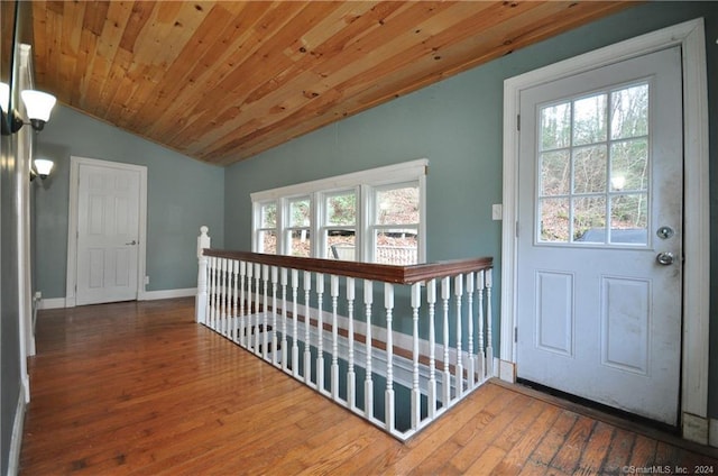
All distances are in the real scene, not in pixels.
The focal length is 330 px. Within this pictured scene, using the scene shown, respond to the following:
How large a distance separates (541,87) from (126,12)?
9.62ft

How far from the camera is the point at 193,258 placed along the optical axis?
5.34 meters

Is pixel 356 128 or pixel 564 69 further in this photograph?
pixel 356 128

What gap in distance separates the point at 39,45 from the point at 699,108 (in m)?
4.85

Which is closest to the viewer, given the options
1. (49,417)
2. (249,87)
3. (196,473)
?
(196,473)

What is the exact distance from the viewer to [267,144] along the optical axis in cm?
441

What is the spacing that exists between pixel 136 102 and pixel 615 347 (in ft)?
16.1

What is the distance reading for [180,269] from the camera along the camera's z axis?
520cm

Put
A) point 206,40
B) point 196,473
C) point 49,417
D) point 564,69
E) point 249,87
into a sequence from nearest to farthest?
point 196,473
point 49,417
point 564,69
point 206,40
point 249,87

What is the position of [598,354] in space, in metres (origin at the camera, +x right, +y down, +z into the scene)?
(1.40, 0.68, 1.92)

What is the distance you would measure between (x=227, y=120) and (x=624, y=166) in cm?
367

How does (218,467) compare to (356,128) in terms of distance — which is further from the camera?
(356,128)

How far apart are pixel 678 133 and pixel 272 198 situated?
3998 millimetres

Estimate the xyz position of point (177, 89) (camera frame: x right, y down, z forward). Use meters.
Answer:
(-1.80, -1.47, 3.24)

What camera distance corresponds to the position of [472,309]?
2.40m

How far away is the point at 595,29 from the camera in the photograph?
6.33 ft

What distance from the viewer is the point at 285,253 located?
174 inches

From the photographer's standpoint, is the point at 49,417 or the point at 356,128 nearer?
the point at 49,417

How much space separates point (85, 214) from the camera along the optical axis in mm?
4402

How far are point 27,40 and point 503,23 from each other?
3403mm

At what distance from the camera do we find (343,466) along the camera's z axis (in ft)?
4.56

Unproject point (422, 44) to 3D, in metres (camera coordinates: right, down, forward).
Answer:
(0.43, -1.31, 2.21)

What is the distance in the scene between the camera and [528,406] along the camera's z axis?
190 centimetres
